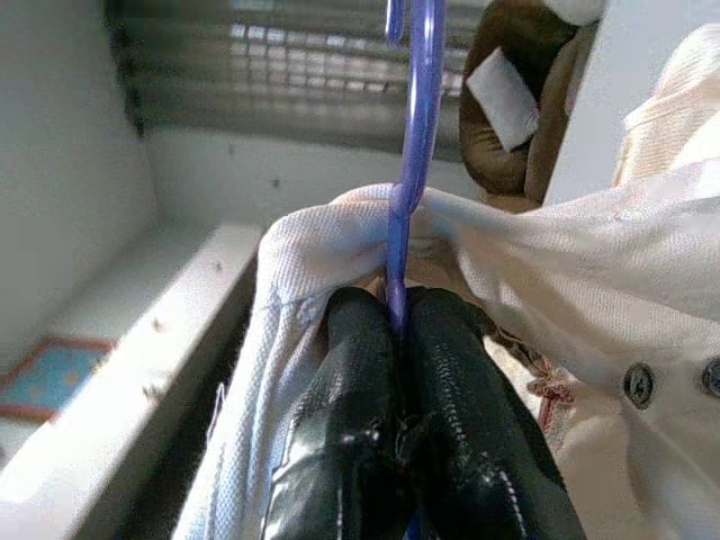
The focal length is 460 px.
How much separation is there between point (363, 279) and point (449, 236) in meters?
0.027

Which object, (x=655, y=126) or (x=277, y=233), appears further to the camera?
(x=655, y=126)

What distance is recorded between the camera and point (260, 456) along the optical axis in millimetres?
77

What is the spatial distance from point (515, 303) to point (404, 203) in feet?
0.177

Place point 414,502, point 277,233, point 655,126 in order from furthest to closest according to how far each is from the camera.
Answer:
point 655,126 > point 277,233 > point 414,502

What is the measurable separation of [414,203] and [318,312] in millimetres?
30

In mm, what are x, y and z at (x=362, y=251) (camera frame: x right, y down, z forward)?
(0, -3, 101)

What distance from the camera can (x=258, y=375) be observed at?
83 mm

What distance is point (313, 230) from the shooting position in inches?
3.82

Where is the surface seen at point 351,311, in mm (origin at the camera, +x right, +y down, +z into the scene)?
(-2, 8, 83)

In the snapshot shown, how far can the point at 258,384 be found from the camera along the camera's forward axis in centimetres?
8.3

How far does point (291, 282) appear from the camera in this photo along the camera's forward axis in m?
0.091

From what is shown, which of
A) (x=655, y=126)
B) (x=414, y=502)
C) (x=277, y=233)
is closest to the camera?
(x=414, y=502)

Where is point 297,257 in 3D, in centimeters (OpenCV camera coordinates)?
(-1.3, -0.2, 9.3)

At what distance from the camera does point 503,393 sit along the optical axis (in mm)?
65

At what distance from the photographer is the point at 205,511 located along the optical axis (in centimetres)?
7.3

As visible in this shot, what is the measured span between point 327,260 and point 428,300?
2.4cm

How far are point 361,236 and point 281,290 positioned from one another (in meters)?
0.022

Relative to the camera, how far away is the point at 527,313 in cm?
11.8

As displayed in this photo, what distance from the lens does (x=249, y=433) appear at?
0.255 feet

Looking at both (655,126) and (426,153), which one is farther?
(655,126)
